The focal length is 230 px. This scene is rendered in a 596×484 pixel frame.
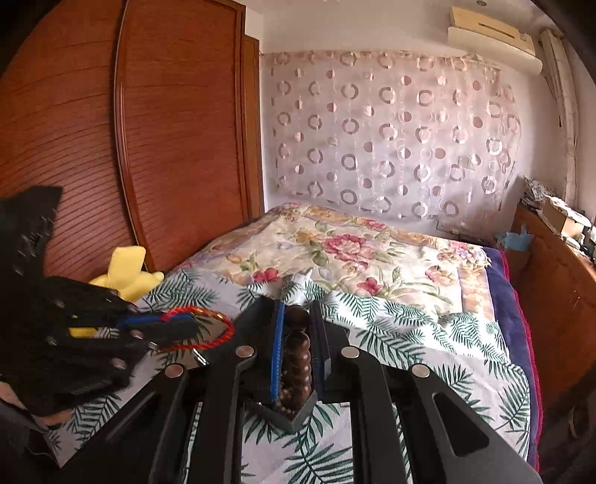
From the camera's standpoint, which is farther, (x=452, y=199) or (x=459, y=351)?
(x=452, y=199)

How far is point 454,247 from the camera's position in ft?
3.466

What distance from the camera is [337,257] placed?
3.296 feet

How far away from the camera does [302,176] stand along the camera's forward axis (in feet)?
6.960

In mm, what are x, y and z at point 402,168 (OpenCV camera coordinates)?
(873, -684, 1672)

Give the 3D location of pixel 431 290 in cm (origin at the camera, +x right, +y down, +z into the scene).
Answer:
(52.9, 15.6, 78.3)

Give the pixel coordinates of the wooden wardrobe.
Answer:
[75, 130]

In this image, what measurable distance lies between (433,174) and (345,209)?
0.875 m

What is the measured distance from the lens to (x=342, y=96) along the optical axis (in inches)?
62.62

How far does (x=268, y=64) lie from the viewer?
1.665 m

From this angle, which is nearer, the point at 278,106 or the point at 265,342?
the point at 265,342

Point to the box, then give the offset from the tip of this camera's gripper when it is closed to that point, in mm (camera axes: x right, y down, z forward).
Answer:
[298, 413], offset (0, 105, 35)

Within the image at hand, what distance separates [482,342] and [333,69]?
211.2cm

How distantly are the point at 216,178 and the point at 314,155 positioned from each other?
3.791 feet

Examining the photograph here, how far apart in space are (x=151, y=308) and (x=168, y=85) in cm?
89.5

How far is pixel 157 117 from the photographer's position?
2.233 feet

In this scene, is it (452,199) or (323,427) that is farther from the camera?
(452,199)

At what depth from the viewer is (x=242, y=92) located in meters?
1.031

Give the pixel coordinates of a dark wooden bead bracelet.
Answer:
(296,357)

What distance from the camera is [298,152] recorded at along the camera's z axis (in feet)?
6.628
